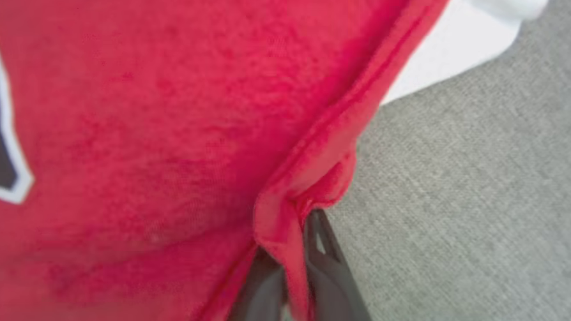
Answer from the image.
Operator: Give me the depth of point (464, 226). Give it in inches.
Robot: 4.2 in.
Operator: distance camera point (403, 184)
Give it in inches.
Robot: 4.2 in.
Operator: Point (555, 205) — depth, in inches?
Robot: 4.4 in.
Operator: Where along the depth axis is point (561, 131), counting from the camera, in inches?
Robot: 4.5 in.
